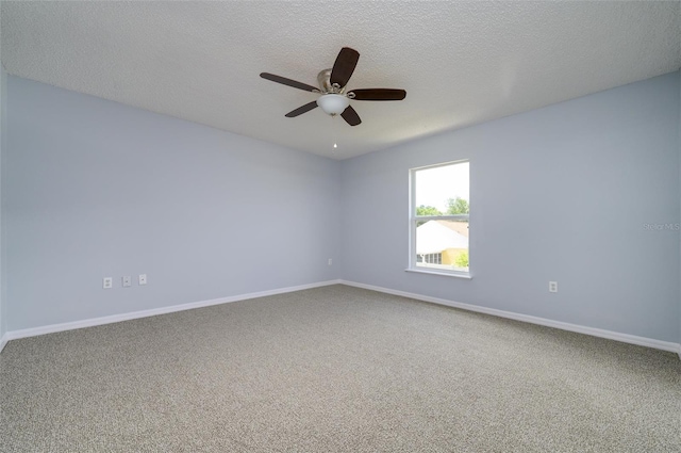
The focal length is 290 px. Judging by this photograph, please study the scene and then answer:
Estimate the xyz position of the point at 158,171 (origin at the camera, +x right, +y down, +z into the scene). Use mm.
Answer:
(-2261, -686, 3588)

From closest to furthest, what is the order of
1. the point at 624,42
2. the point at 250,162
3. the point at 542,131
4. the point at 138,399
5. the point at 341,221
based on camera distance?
1. the point at 138,399
2. the point at 624,42
3. the point at 542,131
4. the point at 250,162
5. the point at 341,221

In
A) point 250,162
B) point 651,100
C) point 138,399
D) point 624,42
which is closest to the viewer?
point 138,399

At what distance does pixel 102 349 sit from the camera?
2.50m

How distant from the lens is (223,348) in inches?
100

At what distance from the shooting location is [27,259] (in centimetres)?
280

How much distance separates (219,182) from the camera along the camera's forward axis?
4.12 meters

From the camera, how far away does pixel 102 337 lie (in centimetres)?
277

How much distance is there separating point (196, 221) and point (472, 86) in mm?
3625

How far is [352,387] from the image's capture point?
1908mm

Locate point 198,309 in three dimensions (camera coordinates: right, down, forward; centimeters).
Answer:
(-184, 107, 374)

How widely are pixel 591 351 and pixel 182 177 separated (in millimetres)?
4725

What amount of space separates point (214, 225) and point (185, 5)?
275 centimetres

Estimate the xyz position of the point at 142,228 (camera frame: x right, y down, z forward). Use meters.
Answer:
(-2.37, 0.03, 3.46)

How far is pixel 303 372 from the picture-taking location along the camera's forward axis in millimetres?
2111

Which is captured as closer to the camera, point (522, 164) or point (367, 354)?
point (367, 354)

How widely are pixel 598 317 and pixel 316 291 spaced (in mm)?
3543

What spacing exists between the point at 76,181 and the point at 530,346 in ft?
15.6

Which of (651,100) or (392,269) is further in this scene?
(392,269)

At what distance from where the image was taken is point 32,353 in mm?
2393

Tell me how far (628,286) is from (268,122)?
165 inches

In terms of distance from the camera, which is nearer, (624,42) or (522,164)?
(624,42)

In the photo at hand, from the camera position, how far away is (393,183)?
476cm
